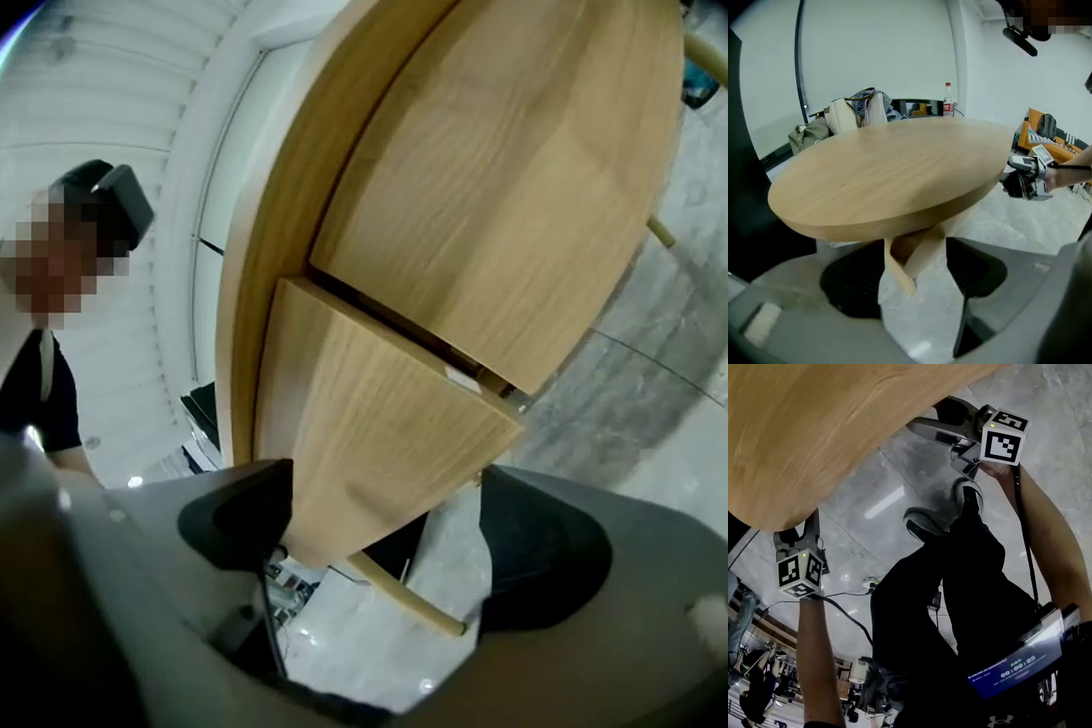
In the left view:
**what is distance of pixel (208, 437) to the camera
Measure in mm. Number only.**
689

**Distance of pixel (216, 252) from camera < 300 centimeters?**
Yes

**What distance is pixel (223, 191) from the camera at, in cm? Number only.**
126.6

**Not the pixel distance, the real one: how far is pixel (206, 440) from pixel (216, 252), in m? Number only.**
1.557

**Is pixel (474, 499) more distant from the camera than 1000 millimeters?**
No

